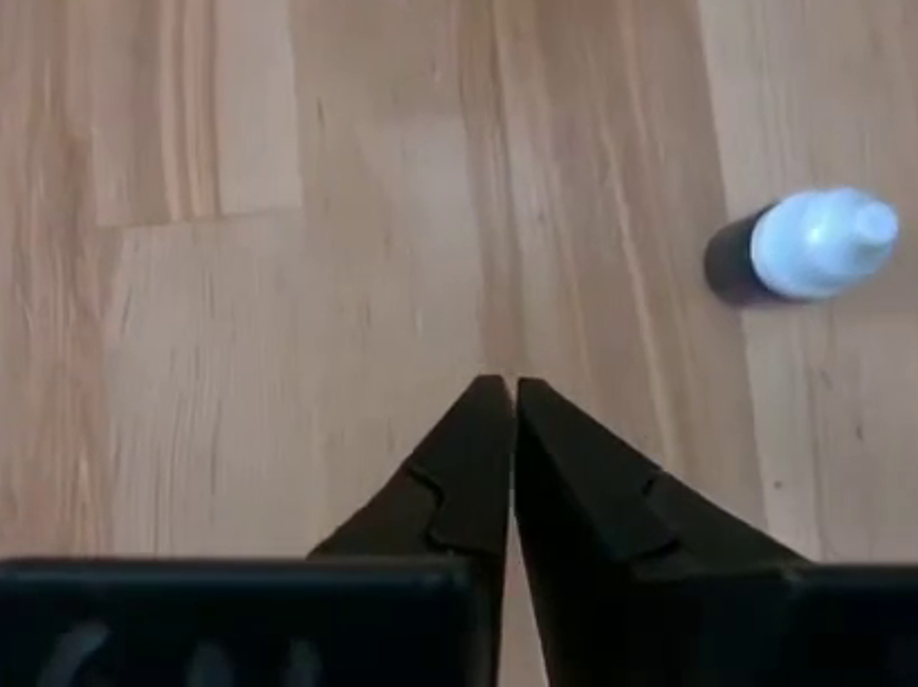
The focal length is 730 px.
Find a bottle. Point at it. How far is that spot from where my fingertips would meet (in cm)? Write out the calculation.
Where the fingertips would meet: pixel (521, 416), depth ~ 11.0 cm
Bottle: pixel (791, 257), depth ~ 11.6 cm
Ahead = object depth - fingertip depth = 11.6 - 11.0 = 0.6 cm
Right of the fingertips ~ 4.4 cm
Down from the fingertips ~ -2.4 cm
Total distance = sqrt(ahead**2 + right**2 + down**2) = sqrt(0.6**2 + 4.4**2 + (-2.4)**2) = 5.0 cm
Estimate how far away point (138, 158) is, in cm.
15.4
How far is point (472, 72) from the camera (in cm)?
15.5
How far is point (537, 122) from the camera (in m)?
0.154
